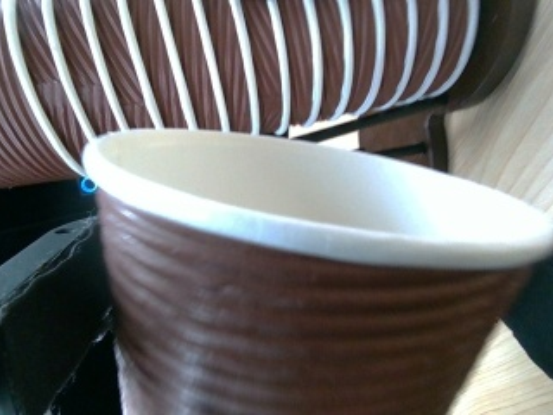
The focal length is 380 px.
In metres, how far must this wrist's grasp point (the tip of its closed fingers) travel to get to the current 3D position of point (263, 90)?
0.072

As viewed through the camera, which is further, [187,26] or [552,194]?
[552,194]

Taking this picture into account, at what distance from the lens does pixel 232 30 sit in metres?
0.144

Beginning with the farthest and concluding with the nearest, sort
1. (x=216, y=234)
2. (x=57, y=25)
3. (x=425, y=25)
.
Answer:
(x=425, y=25)
(x=57, y=25)
(x=216, y=234)

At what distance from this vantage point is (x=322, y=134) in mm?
201

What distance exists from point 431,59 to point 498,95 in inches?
1.68

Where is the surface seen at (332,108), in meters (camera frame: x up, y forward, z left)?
(0.046, 0.175, -0.026)

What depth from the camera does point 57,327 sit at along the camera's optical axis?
0.065m

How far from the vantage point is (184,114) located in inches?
6.08

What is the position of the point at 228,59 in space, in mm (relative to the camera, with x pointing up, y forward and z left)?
(58, 147, 19)

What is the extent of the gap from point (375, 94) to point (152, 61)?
9.9 cm

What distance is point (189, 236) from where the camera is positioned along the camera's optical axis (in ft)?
0.158

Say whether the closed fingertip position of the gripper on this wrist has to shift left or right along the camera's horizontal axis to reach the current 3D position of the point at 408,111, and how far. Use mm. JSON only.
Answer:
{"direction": "right", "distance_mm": 65}

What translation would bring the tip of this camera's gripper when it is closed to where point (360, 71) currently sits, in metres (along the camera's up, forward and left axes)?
(0.065, 0.050, -0.030)

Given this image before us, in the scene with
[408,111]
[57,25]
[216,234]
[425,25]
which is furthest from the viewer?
[408,111]

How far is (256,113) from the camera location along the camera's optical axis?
0.163 meters

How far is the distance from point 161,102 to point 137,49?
2.1 centimetres

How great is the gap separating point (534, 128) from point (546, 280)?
0.120 meters

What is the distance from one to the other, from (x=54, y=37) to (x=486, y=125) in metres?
0.200

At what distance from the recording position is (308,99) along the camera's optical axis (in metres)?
0.166

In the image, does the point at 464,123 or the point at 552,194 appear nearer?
the point at 552,194

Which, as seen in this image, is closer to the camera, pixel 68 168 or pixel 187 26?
pixel 187 26

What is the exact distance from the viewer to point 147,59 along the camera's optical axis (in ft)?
0.466

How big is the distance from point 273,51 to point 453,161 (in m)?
0.137

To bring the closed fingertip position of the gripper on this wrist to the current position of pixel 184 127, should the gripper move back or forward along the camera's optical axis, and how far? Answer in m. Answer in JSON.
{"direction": "forward", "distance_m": 0.046}

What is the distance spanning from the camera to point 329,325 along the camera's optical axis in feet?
0.163

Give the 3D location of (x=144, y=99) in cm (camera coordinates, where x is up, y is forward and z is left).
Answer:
(4.3, 14.7, 5.2)
